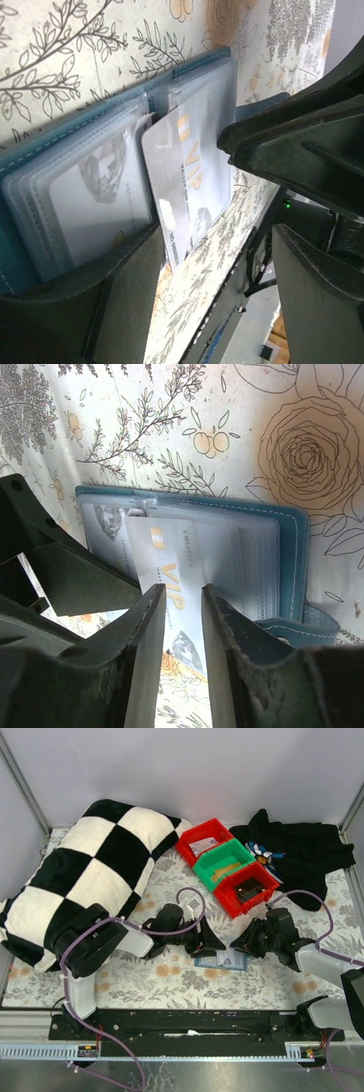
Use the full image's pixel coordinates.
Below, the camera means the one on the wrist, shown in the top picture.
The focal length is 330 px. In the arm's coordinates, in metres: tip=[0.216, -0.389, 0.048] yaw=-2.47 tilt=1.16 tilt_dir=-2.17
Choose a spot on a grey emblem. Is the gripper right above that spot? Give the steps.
Grey emblem: pixel (100, 197)
Going straight down, the gripper lands at: (175, 213)
Offset right in the picture ≈ -0.040 m
Offset up in the picture ≈ 0.036 m
Picture right, in the arm's axes = (cos(yaw), sin(yaw)) = (cos(-2.47), sin(-2.47)) = (-0.783, -0.622)
Picture up, in the arm's axes = (-sin(yaw), cos(yaw)) = (0.622, -0.783)
Move = offset right × picture right + offset up × picture up = -0.040 × (-0.783, -0.622) + 0.036 × (0.622, -0.783) = (0.054, -0.003) m
New position = tip + move = (0.216, -0.389) + (0.054, -0.003) = (0.270, -0.392) m
Distance to move = √(0.054² + (-0.003)²) = 0.054 m
Lined up (within 0.02 m)? 0.054 ≥ 0.02, so no
